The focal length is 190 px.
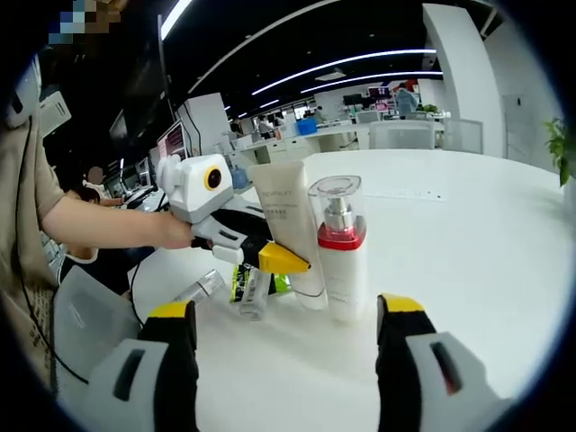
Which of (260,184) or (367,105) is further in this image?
(367,105)

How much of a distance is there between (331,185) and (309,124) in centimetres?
295.5

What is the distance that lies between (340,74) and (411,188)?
5888 millimetres

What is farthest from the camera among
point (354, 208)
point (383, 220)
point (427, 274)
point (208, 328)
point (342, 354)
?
point (383, 220)

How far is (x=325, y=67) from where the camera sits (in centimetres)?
368.9

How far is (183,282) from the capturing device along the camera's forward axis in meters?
0.34

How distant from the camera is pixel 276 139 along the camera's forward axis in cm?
308.5

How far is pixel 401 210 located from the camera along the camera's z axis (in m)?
0.36

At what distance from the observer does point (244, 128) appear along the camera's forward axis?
5.15 meters

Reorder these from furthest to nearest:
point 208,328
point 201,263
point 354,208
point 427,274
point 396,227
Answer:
point 201,263
point 396,227
point 208,328
point 427,274
point 354,208

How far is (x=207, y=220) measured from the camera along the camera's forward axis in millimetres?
205

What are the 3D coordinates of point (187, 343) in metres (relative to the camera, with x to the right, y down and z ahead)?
(-0.043, 0.056, 0.061)

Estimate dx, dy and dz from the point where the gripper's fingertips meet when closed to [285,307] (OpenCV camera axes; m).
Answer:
(-0.011, 0.072, 0.112)

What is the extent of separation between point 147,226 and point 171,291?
186 mm

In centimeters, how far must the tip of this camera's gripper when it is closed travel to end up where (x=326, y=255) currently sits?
3.9

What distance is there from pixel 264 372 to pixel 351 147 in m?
4.64

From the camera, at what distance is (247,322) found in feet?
0.75

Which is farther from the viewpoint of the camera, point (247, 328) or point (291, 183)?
point (247, 328)

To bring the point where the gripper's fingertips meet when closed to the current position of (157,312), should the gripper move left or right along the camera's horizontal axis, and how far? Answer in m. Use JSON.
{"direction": "left", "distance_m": 0.080}

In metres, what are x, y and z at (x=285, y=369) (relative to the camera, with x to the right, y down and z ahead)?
(0.000, 0.169, 0.156)

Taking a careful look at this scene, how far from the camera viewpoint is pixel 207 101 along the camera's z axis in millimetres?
3918

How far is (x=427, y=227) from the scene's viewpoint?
28.5 centimetres

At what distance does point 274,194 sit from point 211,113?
503.3 centimetres

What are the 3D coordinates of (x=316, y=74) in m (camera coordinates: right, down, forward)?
(0.906, -4.179, 4.395)

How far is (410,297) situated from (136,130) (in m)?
1.05

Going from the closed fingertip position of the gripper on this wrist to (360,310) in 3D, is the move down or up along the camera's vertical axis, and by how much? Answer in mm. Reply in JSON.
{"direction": "down", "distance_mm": 48}

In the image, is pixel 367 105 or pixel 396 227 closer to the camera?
pixel 396 227
